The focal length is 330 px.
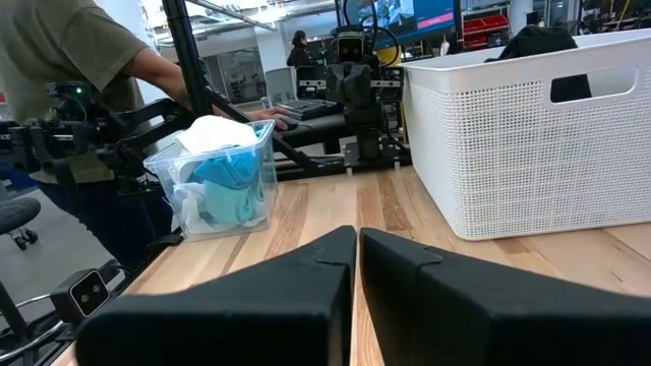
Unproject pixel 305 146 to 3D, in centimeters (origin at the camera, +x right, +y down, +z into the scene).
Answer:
(-6.9, -12.7, 109.6)

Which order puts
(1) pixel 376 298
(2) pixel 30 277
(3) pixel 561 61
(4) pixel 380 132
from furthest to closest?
1. (2) pixel 30 277
2. (4) pixel 380 132
3. (3) pixel 561 61
4. (1) pixel 376 298

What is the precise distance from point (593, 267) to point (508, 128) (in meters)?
0.172

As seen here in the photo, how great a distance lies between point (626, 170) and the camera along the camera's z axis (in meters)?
0.376

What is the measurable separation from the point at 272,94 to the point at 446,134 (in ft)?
18.761

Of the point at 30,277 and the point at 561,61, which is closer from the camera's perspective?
the point at 561,61

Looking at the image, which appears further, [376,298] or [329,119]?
[329,119]

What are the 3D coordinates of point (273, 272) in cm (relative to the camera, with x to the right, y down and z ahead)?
(-1.0, 1.6, 6.2)

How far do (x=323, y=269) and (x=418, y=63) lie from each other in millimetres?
647

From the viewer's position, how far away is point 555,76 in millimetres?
322

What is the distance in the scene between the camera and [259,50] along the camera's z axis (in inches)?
219.19

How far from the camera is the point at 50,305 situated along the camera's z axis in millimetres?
1899

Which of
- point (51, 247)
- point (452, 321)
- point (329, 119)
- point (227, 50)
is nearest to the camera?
point (452, 321)

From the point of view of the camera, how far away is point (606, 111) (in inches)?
13.02

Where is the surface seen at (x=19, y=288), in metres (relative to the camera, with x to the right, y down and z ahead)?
(-2.057, 0.690, 2.204)

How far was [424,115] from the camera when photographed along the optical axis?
0.473 metres

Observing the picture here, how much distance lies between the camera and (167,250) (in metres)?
0.543

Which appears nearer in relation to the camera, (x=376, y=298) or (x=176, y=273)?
(x=376, y=298)

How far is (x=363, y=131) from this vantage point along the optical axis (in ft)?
2.419

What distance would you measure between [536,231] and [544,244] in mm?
19

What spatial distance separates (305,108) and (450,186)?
0.908 metres

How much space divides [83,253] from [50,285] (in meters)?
0.407

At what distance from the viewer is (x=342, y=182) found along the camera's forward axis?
71.5cm
